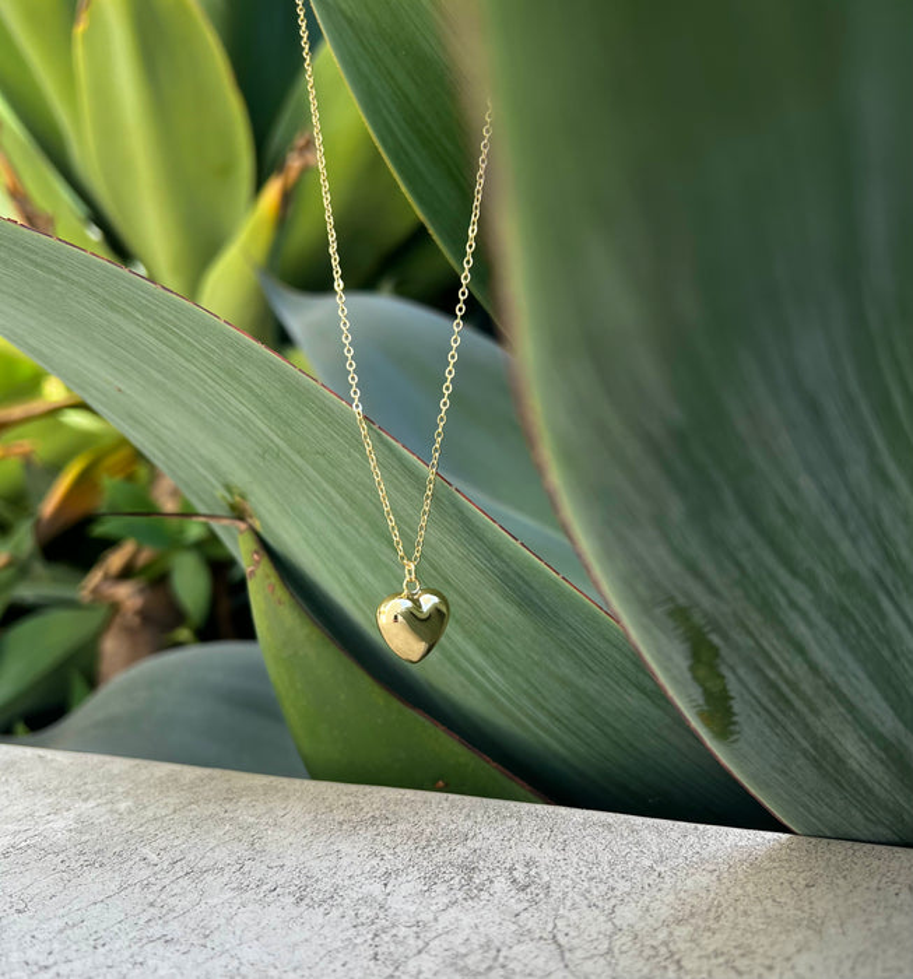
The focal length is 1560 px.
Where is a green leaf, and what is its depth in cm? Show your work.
Pixel: (417, 400)
Endpoints: (271, 280), (593, 593)
Apparent size = √((593 − 271)² + (593 − 280)²) = 449 px
True size ≈ 12.2 cm
Depth = focal length × true size / apparent size = 1560 × 12.2 / 449 = 42.4 cm
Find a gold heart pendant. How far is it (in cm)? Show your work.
Pixel: (413, 623)
Endpoints: (387, 645), (442, 595)
Apparent size = √((442 − 387)² + (645 − 595)²) = 74 px
True size ≈ 1.5 cm
Depth = focal length × true size / apparent size = 1560 × 1.5 / 74 = 31.6 cm
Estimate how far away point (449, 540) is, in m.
0.305
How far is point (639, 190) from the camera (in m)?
0.229
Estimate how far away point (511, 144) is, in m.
0.227
